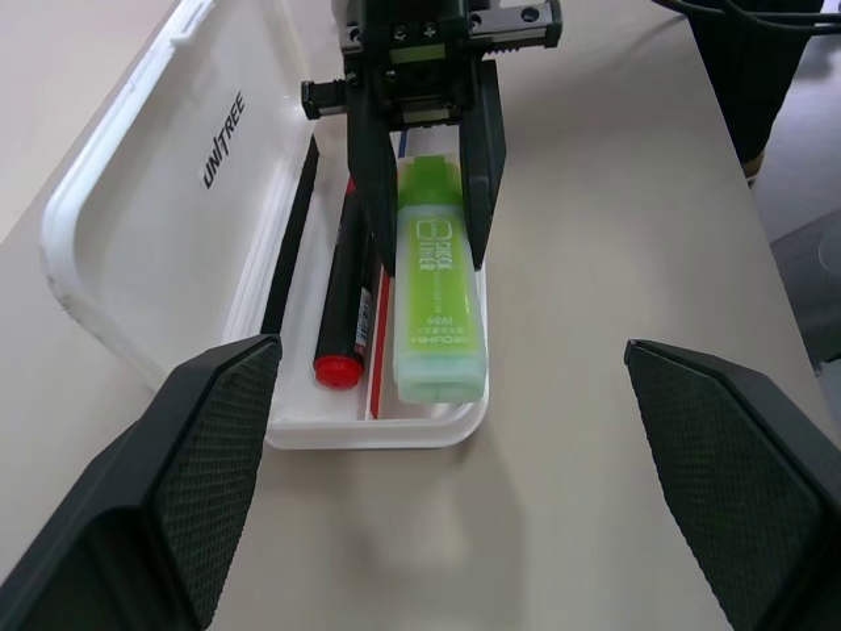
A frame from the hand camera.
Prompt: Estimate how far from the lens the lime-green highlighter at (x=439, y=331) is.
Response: about 0.142 m

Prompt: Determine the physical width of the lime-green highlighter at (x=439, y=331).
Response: about 0.025 m

